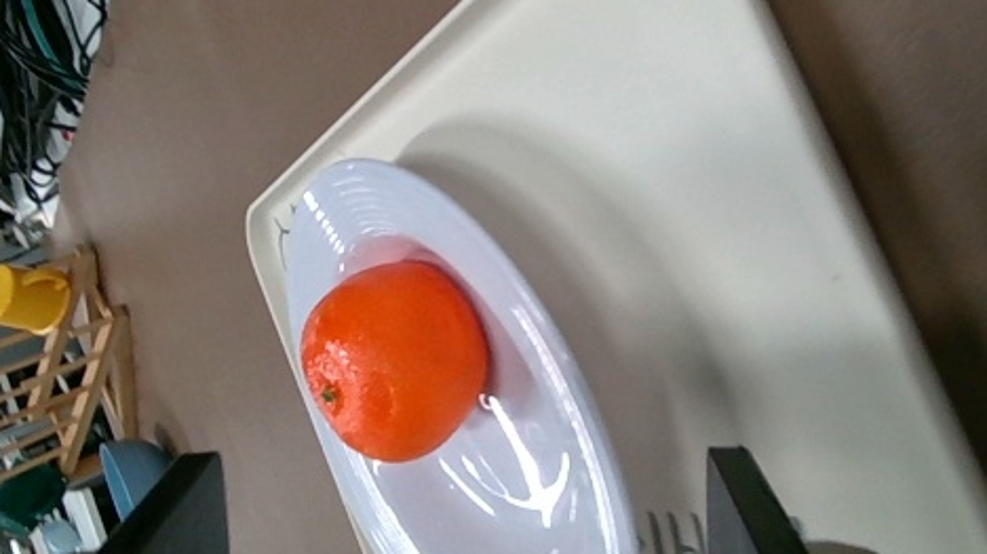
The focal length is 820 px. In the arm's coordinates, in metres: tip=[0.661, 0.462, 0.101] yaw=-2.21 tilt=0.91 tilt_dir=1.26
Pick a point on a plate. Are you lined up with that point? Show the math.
Plate: pixel (500, 533)
Spot straight below the gripper: (748, 301)
Error right in the picture ≈ -0.111 m
Error up in the picture ≈ -0.168 m
Picture right, in the arm's axes = (cos(yaw), sin(yaw)) = (cos(-2.21), sin(-2.21)) = (-0.597, -0.803)
Picture up, in the arm's axes = (-sin(yaw), cos(yaw)) = (0.803, -0.597)
Move = error right × picture right + error up × picture up = -0.111 × (-0.597, -0.803) + (-0.168) × (0.803, -0.597) = (-0.069, 0.189) m
Goal = tip + move = (0.661, 0.462) + (-0.069, 0.189) = (0.592, 0.651) m
Distance to move = √((-0.069)² + 0.189²) = 0.201 m
Lined up (within 0.02 m)? 0.201 ≥ 0.02, so no
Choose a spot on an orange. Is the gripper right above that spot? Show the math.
Orange: pixel (393, 340)
Spot straight below the gripper: (748, 301)
Error right in the picture ≈ -0.113 m
Error up in the picture ≈ -0.049 m
Picture right, in the arm's axes = (cos(yaw), sin(yaw)) = (cos(-2.21), sin(-2.21)) = (-0.597, -0.803)
Picture up, in the arm's axes = (-sin(yaw), cos(yaw)) = (0.803, -0.597)
Move = error right × picture right + error up × picture up = -0.113 × (-0.597, -0.803) + (-0.049) × (0.803, -0.597) = (0.028, 0.120) m
Goal = tip + move = (0.661, 0.462) + (0.028, 0.120) = (0.689, 0.582) m
Distance to move = √(0.028² + 0.120²) = 0.123 m
Lined up (within 0.02 m)? 0.123 ≥ 0.02, so no
